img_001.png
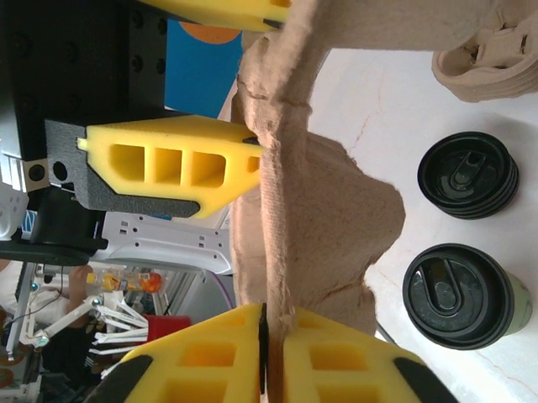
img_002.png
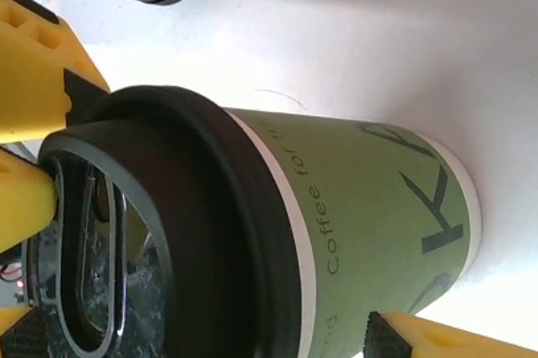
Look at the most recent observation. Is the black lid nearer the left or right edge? Left
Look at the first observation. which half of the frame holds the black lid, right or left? Right
